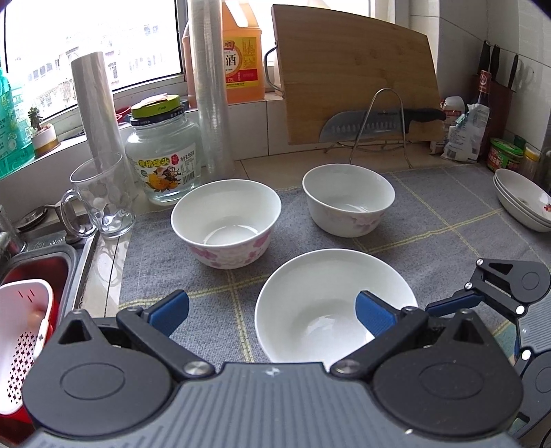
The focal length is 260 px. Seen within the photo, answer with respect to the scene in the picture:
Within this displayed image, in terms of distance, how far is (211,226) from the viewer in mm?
285

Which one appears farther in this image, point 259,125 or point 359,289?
point 259,125

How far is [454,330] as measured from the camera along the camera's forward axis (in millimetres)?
68

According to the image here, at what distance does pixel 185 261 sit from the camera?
0.873 ft

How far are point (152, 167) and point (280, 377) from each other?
12.78 inches

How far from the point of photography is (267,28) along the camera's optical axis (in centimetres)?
35.3

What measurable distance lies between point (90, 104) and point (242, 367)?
378 mm

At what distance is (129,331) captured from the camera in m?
0.07

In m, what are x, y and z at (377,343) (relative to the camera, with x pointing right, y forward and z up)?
(0.032, 0.068, -0.034)

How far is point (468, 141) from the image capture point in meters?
0.44

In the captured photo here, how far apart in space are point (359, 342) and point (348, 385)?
15.5 centimetres

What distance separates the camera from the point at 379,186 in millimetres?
296

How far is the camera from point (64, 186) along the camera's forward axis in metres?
0.37

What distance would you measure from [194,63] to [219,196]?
19.7cm

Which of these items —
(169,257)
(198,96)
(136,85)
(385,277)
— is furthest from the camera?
(136,85)

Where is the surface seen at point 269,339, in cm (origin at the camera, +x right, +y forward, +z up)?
(-0.2, 15.4, -6.9)

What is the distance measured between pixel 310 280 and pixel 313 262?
1.5 centimetres

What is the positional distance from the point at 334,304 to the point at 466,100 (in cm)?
69.8

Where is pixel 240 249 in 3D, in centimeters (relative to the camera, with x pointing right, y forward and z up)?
(-2.7, 21.7, -1.5)

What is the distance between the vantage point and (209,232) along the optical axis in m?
0.28

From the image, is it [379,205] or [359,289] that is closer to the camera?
[359,289]

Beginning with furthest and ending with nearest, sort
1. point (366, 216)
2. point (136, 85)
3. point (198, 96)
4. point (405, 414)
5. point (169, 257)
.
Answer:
1. point (136, 85)
2. point (198, 96)
3. point (169, 257)
4. point (366, 216)
5. point (405, 414)

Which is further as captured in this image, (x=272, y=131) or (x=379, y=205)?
(x=272, y=131)
